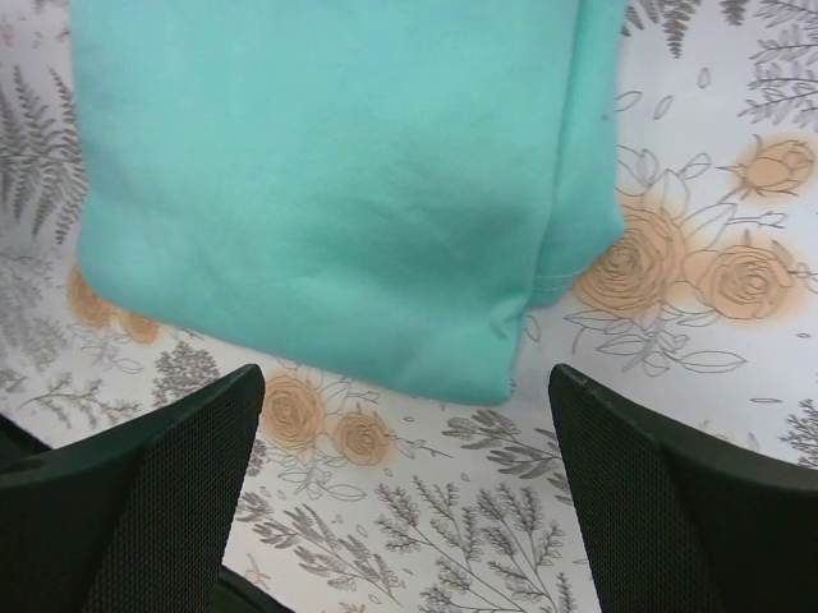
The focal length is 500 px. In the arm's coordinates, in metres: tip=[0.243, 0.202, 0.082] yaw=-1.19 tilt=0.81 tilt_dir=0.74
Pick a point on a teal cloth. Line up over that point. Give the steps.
Teal cloth: pixel (325, 185)
Where the gripper would land: (460, 340)
Gap right in the image ≈ -0.045 m
Gap up in the image ≈ 0.061 m
Image right, in the arm's axes = (cos(yaw), sin(yaw)) = (cos(-1.19), sin(-1.19)) = (0.372, -0.928)
Image up, in the arm's axes = (-sin(yaw), cos(yaw)) = (0.928, 0.372)
Move = gap right * image right + gap up * image up = -0.045 * (0.372, -0.928) + 0.061 * (0.928, 0.372) = (0.040, 0.064) m
Goal = tip + move = (0.243, 0.202) + (0.040, 0.064) = (0.283, 0.266) m
Distance to move = sqrt(0.040^2 + 0.064^2) = 0.075 m
Lined up before moving (within 0.02 m)? 0.075 >= 0.02, so no
